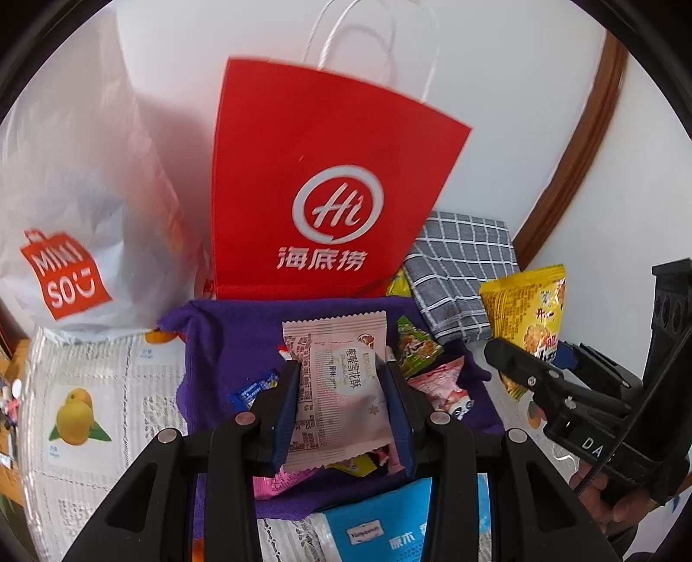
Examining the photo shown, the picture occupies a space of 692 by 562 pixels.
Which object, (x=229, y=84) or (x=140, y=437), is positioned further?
(x=140, y=437)

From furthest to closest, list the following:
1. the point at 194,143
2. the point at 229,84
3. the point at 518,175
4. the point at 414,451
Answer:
the point at 518,175 > the point at 194,143 > the point at 229,84 > the point at 414,451

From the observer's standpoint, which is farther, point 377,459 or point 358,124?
point 377,459

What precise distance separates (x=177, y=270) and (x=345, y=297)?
204 millimetres

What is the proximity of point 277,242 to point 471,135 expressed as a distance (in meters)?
0.360

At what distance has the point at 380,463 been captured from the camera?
20.1 cm

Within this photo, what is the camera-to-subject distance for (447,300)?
33.5 centimetres

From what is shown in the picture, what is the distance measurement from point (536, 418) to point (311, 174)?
47.1cm

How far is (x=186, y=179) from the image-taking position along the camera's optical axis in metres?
0.261

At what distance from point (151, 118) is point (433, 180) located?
32.0cm

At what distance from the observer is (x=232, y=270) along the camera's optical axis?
255 mm

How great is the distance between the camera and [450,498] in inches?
1.78

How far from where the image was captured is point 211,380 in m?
0.230

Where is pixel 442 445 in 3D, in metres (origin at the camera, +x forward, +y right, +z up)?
(0.067, 0.030, -0.043)

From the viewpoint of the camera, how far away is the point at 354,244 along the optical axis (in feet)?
0.896

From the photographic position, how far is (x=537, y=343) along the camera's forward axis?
128mm

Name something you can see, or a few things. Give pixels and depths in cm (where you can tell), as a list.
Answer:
- flat pink snack packet (340, 389): 10.8 cm
- purple cloth (225, 354): 26.3 cm
- pink panda-print packet (445, 384): 25.6 cm
- green packet (414, 350): 29.3 cm
- fruit-print tablecloth (87, 381)
- small blue wrapper (253, 391)

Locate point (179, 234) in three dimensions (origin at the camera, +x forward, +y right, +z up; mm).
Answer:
(224, -160, 65)
